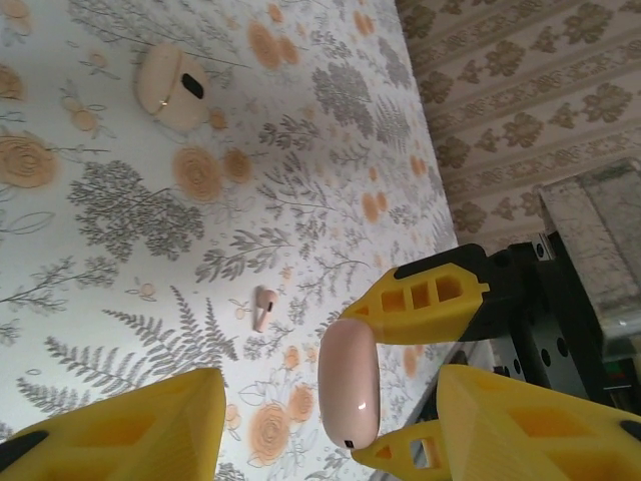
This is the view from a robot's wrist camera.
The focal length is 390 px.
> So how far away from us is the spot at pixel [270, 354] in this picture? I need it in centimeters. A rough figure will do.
30 cm.
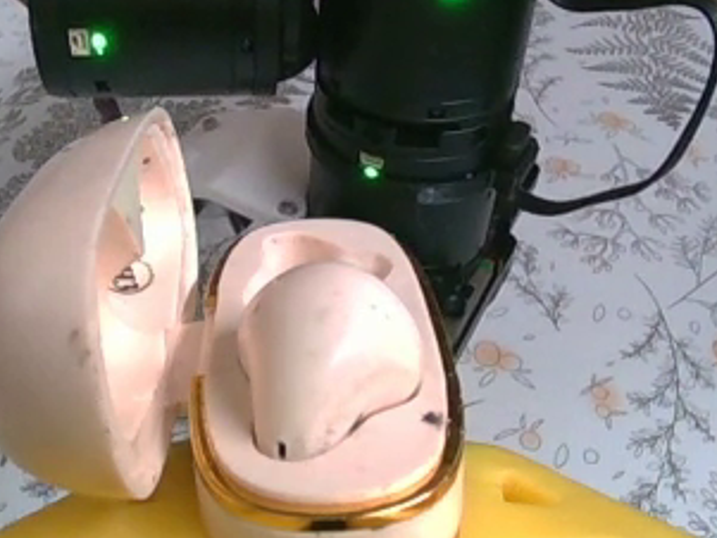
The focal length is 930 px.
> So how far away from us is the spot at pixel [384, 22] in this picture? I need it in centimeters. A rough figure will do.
22 cm.
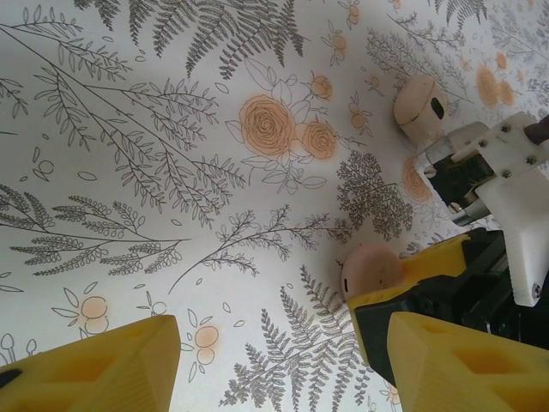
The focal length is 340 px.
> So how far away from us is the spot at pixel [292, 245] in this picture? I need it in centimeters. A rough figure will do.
21 cm.
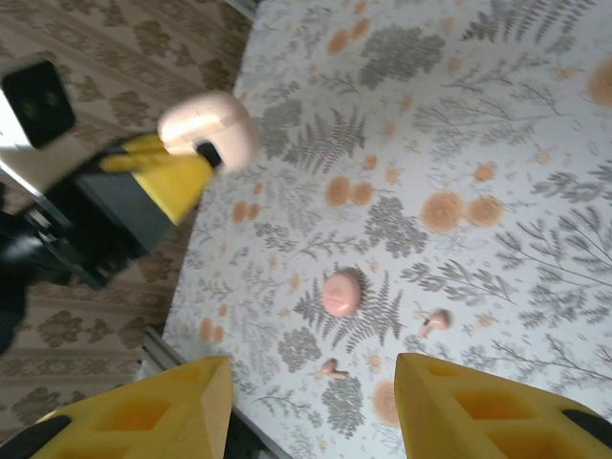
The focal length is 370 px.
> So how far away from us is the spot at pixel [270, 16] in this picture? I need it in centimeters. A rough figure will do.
72 cm.
